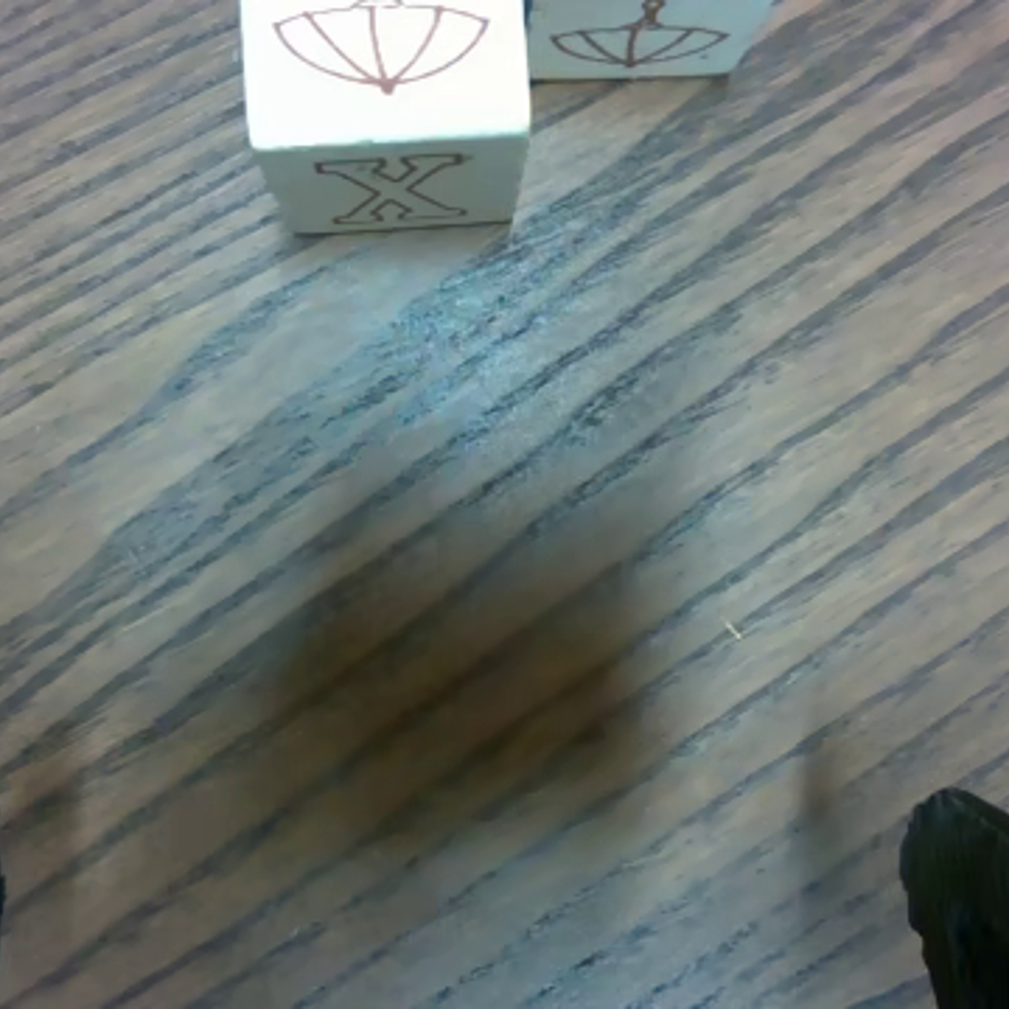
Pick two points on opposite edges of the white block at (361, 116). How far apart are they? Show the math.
Physical span ≈ 2.9 cm
Edges: (248, 116), (528, 116)
Span in pixels = 528 - 248 = 280 px
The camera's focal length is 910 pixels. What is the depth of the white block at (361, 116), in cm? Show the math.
Distance from the camera = focal length · physical span / span in pixels = 910 · 2.9 / 280 = 9.4 cm
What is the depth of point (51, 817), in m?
0.119
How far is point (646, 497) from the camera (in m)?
0.123
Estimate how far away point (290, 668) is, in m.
0.121
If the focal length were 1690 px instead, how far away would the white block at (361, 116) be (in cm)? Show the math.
Distance from the camera = focal length · physical span / span in pixels = 1690 · 2.9 / 280 = 17.5 cm
